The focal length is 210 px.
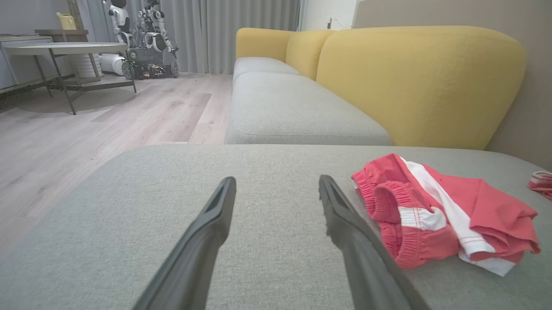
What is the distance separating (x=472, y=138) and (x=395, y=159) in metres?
0.580

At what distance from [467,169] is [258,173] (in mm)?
439

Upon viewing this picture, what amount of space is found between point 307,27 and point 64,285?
3208 millimetres

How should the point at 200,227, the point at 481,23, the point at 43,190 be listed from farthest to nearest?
the point at 43,190
the point at 481,23
the point at 200,227

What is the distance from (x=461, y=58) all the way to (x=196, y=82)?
110.28 inches

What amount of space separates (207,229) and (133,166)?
38.0 cm

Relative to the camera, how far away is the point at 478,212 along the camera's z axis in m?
0.231

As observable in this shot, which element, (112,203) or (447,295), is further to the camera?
(112,203)

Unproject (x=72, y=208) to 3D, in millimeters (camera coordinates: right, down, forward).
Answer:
(-286, 62, 284)

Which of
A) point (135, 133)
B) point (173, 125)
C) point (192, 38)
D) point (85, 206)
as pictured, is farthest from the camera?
point (192, 38)

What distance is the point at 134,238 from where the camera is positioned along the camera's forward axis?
0.784 feet

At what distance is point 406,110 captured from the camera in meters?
0.702

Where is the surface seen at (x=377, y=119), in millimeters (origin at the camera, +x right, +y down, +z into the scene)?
(413, -184, 845)

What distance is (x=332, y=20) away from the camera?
6.569 feet

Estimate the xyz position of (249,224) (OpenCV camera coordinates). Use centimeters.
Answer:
(-3.3, 7.6, 26.4)

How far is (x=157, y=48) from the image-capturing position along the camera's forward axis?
2776mm

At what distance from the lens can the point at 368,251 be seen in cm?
6.5

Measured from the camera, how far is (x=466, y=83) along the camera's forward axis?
56.9cm

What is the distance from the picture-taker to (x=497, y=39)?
0.538m

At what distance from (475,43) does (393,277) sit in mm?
789

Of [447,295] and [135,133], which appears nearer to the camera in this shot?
[447,295]

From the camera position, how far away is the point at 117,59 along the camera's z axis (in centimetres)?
265.1
